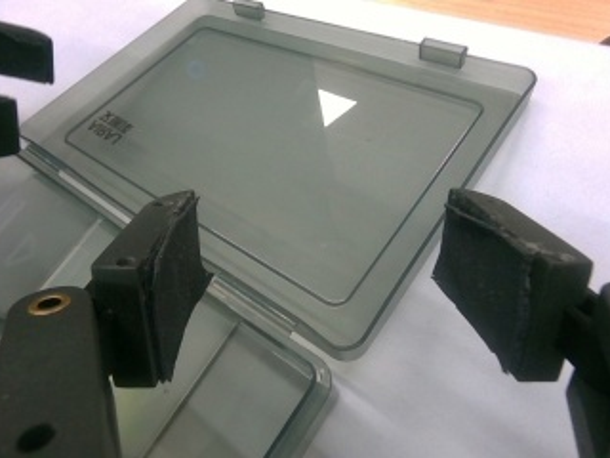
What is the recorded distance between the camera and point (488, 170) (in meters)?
0.163

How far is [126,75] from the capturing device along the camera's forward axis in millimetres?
255

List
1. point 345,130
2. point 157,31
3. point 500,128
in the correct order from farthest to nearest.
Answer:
point 157,31 → point 345,130 → point 500,128

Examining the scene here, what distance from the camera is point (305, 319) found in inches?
6.05

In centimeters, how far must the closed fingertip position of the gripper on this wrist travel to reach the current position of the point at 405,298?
5.1

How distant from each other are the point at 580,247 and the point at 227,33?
8.40 inches

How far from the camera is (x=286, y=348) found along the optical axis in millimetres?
151

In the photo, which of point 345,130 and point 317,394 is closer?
point 317,394

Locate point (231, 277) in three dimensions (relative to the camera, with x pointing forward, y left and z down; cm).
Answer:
(16.9, 3.0, 2.0)

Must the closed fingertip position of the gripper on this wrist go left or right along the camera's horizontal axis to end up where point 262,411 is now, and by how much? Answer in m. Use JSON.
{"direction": "left", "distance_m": 0.020}

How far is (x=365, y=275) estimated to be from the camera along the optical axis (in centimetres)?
15.6

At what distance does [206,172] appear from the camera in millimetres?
200

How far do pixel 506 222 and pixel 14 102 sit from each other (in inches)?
6.40

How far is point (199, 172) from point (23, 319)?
0.144 meters

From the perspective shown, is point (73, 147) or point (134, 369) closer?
point (134, 369)

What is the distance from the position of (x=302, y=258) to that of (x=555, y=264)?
0.105 meters

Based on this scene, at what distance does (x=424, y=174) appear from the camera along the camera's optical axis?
169mm

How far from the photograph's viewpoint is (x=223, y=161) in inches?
7.89

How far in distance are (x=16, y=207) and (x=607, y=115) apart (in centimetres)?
23.7

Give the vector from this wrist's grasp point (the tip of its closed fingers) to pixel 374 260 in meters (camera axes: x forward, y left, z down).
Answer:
(0.045, -0.021, 0.005)

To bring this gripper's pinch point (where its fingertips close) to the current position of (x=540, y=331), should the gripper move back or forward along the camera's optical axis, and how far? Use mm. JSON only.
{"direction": "back", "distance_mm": 38}

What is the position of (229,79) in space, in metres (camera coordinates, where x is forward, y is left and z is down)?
(0.227, 0.042, -0.083)

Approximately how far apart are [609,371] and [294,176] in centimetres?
13.9

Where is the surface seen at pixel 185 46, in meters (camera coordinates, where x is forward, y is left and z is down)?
(0.251, 0.073, -0.112)

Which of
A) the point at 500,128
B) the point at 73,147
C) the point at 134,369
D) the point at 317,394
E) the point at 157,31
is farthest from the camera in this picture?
the point at 157,31

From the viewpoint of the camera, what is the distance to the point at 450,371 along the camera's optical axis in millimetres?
135
